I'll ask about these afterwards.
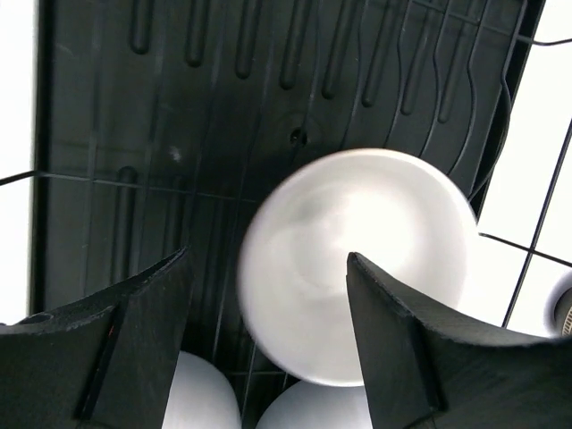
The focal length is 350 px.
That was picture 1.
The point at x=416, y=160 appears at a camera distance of 6.1 inches.
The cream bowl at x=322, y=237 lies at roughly 7.5 inches from the camera.
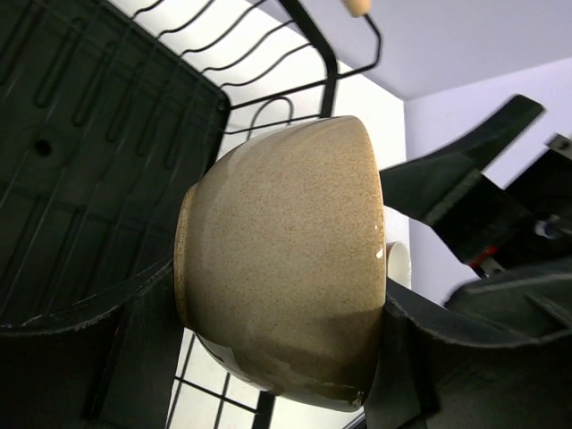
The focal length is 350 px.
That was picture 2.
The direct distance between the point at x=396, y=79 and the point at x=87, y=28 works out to 26.2 inches.
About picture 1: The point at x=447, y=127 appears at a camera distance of 10.3 inches.
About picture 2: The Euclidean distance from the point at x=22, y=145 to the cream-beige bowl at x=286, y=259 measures 11.2 inches.
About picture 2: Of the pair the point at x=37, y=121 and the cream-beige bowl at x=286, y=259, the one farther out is the point at x=37, y=121.
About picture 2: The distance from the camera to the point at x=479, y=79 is 31.7 inches.
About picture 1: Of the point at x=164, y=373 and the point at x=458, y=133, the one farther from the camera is the point at x=458, y=133.
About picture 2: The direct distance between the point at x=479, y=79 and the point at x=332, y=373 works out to 35.8 inches.
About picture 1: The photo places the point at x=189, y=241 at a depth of 9.2 inches.
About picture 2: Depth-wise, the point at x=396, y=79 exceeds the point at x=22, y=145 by 20.4 inches.
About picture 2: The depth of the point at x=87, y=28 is 12.2 inches.
